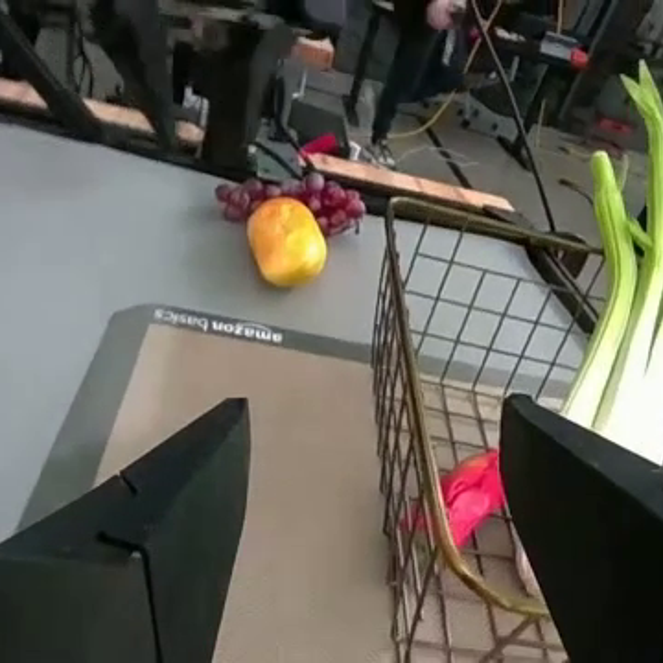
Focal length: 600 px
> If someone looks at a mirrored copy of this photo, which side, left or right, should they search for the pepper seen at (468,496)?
Left.
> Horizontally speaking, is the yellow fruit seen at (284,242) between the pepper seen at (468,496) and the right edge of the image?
No.
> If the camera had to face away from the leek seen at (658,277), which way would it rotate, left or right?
Left.
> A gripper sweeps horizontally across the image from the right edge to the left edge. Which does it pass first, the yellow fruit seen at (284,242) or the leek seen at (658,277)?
The leek.
